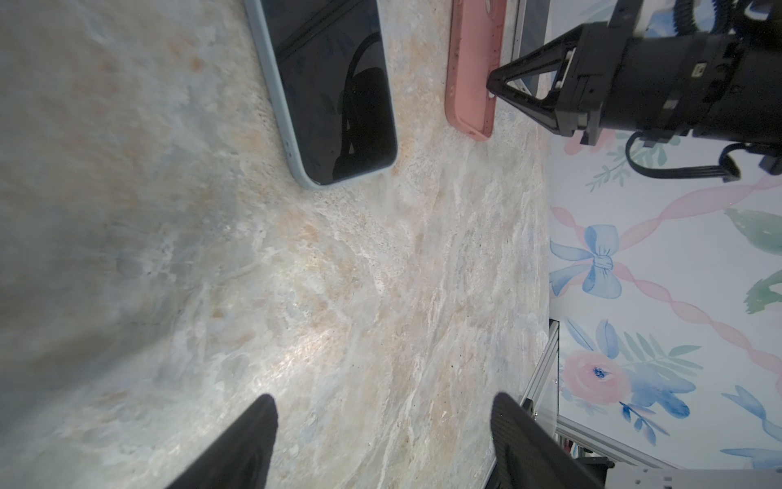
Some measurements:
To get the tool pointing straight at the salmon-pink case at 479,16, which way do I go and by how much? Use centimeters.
8.9 centimetres to the right; 15.4 centimetres up.
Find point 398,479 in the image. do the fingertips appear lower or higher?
Higher.
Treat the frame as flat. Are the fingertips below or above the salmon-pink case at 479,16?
Below.
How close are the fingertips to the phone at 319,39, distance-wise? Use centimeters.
Approximately 15.3 centimetres.
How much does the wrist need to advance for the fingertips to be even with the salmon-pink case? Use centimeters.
Approximately 24.4 centimetres.
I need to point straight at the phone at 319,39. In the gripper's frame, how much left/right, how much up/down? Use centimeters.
2.9 centimetres to the left; 11.4 centimetres up.
